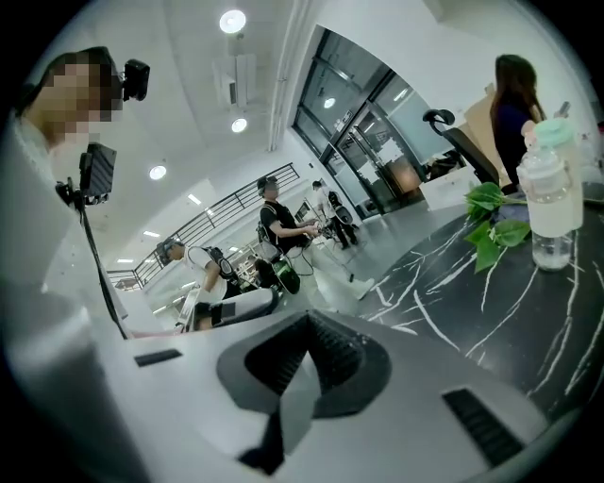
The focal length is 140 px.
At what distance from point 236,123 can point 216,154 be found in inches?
50.04

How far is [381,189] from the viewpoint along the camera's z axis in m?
3.618

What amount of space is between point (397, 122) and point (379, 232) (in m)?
2.430

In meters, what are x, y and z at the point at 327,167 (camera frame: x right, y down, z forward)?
(0.782, -2.570, 4.692)

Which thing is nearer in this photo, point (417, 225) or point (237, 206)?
point (417, 225)

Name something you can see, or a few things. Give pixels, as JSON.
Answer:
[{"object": "plastic bottle", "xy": [547, 193]}]

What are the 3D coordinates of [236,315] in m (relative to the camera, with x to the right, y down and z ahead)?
(-0.089, 0.099, 0.164)

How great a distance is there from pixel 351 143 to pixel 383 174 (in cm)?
123.3

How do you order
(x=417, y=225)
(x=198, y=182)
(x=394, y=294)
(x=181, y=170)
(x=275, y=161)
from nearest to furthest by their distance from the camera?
(x=394, y=294)
(x=417, y=225)
(x=181, y=170)
(x=198, y=182)
(x=275, y=161)

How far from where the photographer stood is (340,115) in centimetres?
298.8

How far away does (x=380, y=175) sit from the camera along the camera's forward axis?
3.375 metres

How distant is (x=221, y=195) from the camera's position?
4.520 meters

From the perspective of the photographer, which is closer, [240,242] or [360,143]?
[360,143]

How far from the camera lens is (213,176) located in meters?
4.416

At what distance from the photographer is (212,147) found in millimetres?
3710

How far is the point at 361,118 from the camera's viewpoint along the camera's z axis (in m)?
2.662

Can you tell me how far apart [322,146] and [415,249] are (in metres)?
4.896

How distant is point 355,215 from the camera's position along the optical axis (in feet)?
15.674
